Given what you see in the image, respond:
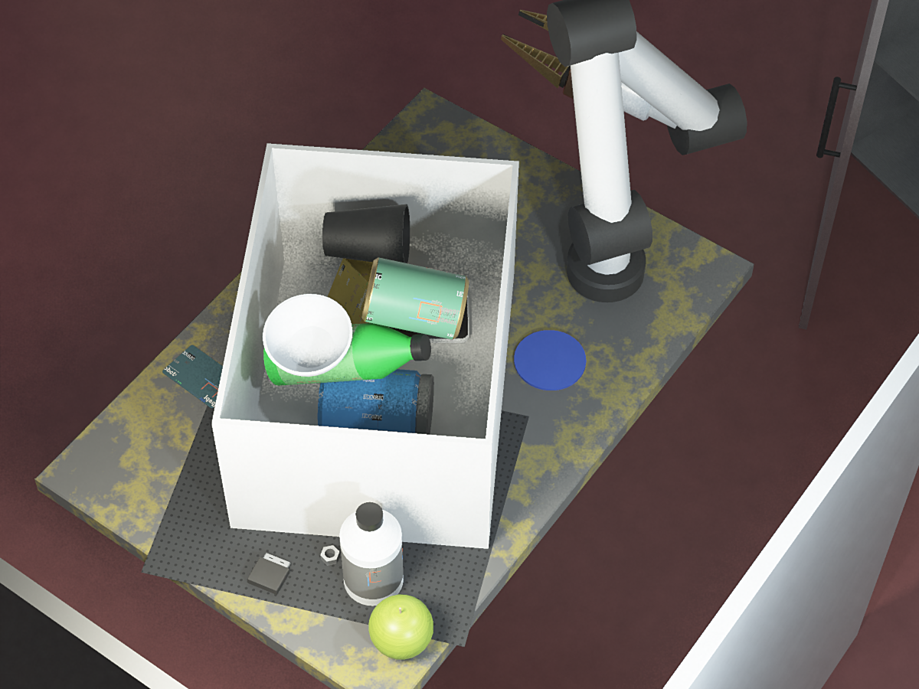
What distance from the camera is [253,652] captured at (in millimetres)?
2977

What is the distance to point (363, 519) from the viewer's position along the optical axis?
83.13 inches

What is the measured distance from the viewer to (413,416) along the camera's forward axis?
2280 mm

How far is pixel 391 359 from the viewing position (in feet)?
7.270

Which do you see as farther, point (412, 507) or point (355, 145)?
point (355, 145)

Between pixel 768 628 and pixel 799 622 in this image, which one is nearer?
pixel 768 628

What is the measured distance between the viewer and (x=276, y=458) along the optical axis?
7.018ft

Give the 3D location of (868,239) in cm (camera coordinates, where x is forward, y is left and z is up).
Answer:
(345.3, -72.0, 18.6)

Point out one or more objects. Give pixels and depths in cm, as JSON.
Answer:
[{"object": "jar", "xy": [379, 403], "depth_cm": 227.7}, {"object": "coaster", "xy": [550, 360], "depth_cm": 240.9}]

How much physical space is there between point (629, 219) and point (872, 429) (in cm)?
43.8

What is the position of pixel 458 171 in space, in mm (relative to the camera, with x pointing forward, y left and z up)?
(2327, 1, 205)

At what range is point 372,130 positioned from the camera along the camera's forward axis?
359.8 centimetres

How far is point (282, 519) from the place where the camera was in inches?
88.40

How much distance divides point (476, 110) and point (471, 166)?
133.0 cm

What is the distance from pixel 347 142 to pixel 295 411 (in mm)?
1299

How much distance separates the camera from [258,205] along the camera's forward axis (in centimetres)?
227.1

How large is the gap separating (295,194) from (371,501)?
420mm

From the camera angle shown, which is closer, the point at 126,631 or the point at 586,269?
the point at 586,269
